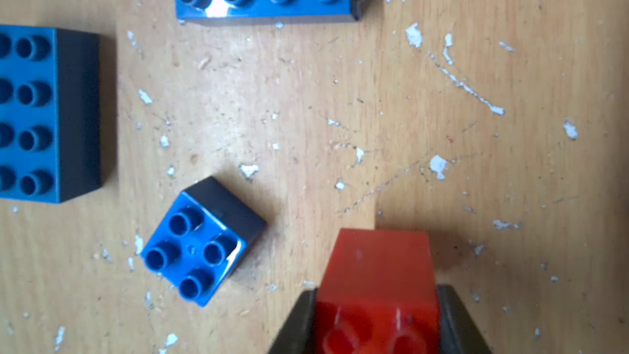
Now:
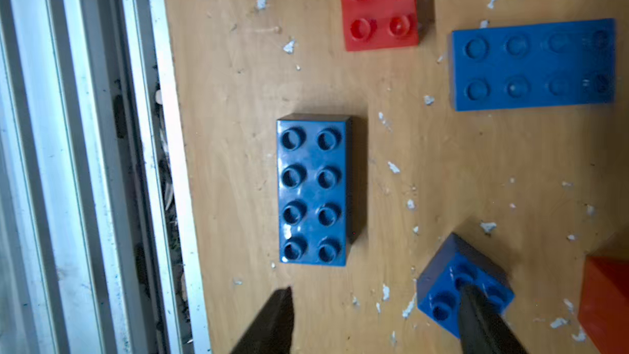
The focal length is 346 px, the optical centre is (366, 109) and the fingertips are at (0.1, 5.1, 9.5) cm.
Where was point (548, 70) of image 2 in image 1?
out of view
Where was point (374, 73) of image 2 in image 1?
out of view
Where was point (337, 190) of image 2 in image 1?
[46, 110]
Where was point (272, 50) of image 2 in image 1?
out of view
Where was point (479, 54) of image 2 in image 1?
out of view
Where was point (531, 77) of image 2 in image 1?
out of view
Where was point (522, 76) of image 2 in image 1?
out of view
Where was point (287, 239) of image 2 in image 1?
out of view
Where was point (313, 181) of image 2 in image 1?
[15, 97]
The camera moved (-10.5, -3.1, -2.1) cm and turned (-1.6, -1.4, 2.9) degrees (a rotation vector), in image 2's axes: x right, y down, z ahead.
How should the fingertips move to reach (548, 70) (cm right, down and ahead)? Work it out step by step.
Match in image 1: out of view, so can't triangulate
Depth ~ 14.0 cm
Right of the camera = (x - centre x) * depth / focal length = (548 - 366) * 14.0 / 346 = 7.4 cm
Down from the camera = (y - centre y) * depth / focal length = (70 - 109) * 14.0 / 346 = -1.6 cm
From the fingertips = (right, down, depth) - fingertips = (7.4, -1.6, 14.0) - (0.1, 5.1, 9.5) = (7.3, -6.7, 4.5) cm
If I closed now, would that point be between the fingertips? no
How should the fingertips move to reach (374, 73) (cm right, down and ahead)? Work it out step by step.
Match in image 1: out of view, so can't triangulate
Depth ~ 16.7 cm
Right of the camera = (x - centre x) * depth / focal length = (374 - 366) * 16.7 / 346 = 0.4 cm
Down from the camera = (y - centre y) * depth / focal length = (73 - 109) * 16.7 / 346 = -1.7 cm
From the fingertips = (right, down, depth) - fingertips = (0.4, -1.7, 16.7) - (0.1, 5.1, 9.5) = (0.3, -6.8, 7.2) cm
If I closed now, would that point be between the fingertips? no
